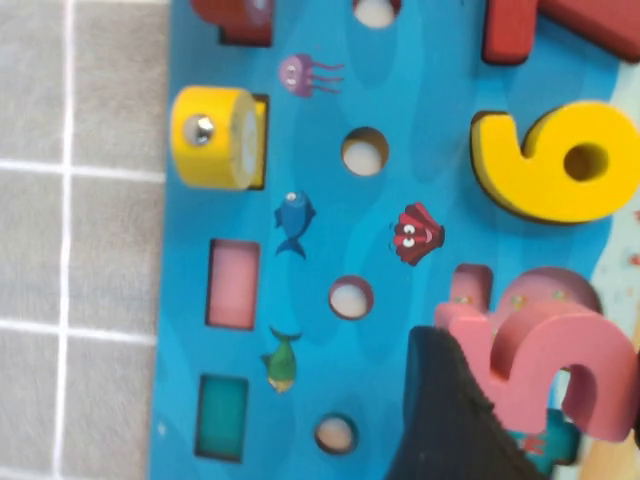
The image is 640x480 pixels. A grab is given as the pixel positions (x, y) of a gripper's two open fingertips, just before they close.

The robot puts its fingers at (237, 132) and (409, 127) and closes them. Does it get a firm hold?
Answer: No

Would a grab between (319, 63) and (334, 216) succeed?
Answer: No

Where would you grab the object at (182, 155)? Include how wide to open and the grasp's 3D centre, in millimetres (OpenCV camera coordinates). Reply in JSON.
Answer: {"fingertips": [[165, 138], [304, 145]], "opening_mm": 35, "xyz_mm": [-22, -26, 149]}

